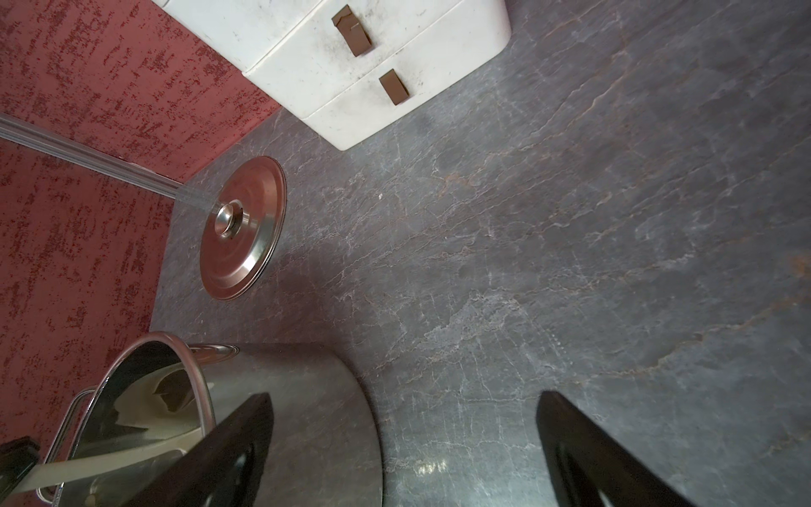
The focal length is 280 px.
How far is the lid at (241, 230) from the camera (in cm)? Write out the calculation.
Physical span ~ 26.0 cm
Opposite edges: (212, 296), (273, 160)
Span in the image = sqrt((273 - 212)**2 + (296 - 160)**2) = 149 px
Depth = focal length * physical span / span in the image = 280 * 26.0 / 149 = 48.9 cm
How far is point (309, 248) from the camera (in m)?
0.421
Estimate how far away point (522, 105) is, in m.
0.298
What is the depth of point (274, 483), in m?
0.185
